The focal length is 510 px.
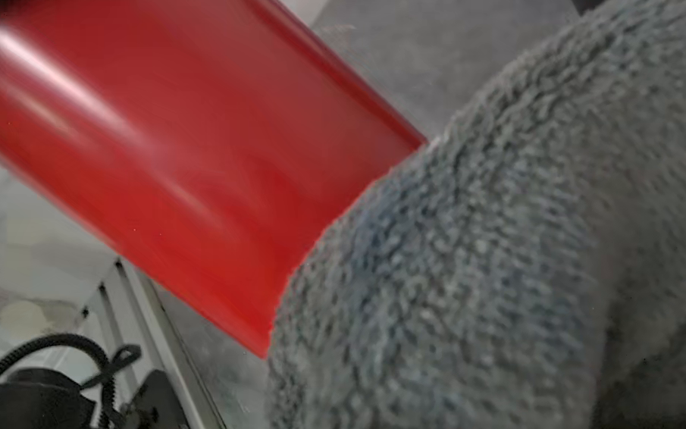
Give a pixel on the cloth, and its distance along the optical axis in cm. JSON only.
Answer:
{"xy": [542, 261], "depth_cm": 5.8}

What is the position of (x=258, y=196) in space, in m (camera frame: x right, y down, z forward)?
(-0.015, -0.004, 0.099)

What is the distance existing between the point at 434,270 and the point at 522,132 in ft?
0.07

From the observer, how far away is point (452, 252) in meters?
0.06

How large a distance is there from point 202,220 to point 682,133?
0.08 metres

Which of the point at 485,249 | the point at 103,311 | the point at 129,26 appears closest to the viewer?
the point at 485,249

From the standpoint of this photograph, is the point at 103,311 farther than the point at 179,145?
Yes

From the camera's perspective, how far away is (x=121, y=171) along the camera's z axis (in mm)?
100

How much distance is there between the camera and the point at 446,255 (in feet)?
0.20

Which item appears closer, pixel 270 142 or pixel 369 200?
pixel 369 200

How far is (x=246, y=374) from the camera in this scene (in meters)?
0.42

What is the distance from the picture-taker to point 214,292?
0.11 meters

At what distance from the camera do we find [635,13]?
0.06m

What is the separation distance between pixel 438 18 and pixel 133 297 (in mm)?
417

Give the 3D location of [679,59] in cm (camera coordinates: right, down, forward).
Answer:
(4.5, -1.9, 6.0)

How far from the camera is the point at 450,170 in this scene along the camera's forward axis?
0.07 metres

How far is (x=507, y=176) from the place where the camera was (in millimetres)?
61

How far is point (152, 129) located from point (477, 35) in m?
0.35
